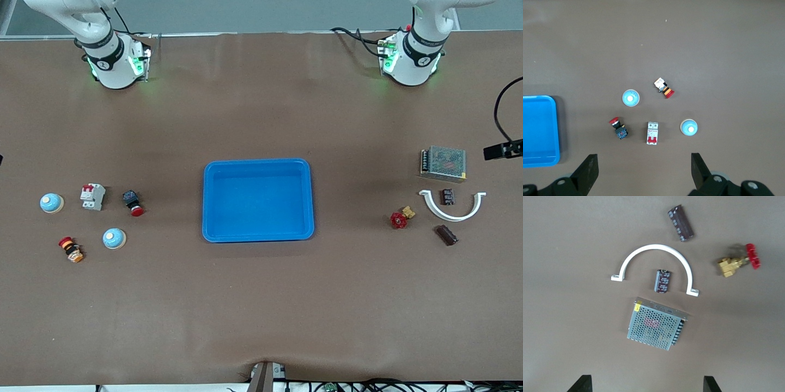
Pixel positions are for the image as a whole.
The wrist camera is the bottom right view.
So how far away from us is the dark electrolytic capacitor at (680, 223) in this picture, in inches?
14.1 in.
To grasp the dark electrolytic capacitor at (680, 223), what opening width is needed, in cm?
2.8 cm.
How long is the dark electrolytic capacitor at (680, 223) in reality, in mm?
63 mm.
